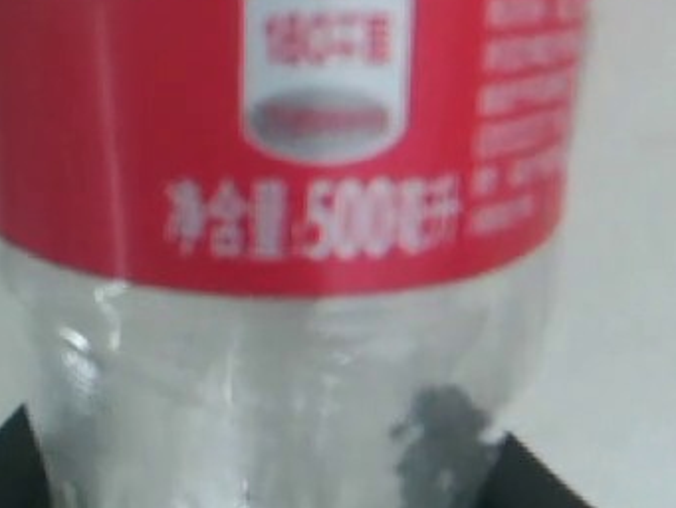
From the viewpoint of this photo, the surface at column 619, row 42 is 12.2 cm away.
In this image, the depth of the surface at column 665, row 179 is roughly 12.9 cm.
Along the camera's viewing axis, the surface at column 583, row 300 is 13.6 cm out.
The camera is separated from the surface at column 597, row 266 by 13.4 cm.
